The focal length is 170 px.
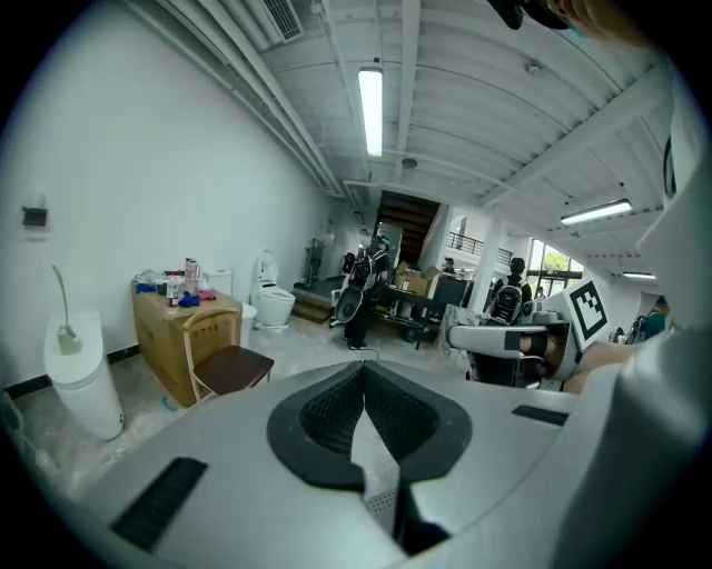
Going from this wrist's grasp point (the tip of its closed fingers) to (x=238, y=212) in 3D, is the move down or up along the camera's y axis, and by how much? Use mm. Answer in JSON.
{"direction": "up", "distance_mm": 807}

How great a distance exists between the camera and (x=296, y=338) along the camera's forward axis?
6.609ft

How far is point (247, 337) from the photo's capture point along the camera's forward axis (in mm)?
1506

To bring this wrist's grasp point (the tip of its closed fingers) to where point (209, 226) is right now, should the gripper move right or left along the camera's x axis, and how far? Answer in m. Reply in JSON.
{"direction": "left", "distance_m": 1.450}

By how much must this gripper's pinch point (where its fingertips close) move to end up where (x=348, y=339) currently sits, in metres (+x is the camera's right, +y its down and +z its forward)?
(-0.137, 0.764, 2.090)

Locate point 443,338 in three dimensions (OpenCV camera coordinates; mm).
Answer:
(1465, 1018, 2626)

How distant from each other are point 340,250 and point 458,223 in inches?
120.84

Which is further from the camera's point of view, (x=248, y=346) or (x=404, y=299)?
(x=404, y=299)

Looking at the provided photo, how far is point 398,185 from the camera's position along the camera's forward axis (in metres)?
2.808

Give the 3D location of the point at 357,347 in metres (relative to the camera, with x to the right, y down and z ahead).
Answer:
(-0.008, 0.920, 2.177)

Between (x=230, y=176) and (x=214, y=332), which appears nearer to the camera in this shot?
(x=214, y=332)

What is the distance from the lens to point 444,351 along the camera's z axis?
2488 millimetres

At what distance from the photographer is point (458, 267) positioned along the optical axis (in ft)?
11.601

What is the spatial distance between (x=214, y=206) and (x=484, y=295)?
4163 mm

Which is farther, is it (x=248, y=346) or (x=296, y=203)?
(x=296, y=203)

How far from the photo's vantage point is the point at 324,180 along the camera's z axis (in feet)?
9.932

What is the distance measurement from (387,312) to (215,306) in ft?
8.209

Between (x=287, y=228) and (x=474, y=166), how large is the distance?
10.161ft

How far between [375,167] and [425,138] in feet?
3.776

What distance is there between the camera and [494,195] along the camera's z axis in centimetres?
215.9

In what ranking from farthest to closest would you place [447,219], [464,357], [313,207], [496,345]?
[313,207] → [447,219] → [464,357] → [496,345]

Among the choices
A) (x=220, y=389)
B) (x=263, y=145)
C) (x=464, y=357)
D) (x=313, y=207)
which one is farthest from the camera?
(x=313, y=207)

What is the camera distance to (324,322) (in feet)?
9.036

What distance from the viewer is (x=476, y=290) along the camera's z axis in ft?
9.186

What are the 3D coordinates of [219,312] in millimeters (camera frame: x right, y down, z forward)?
(-820, 198, 819)

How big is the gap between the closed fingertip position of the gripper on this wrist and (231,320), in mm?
1178

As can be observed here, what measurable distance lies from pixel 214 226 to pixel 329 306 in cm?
227.0
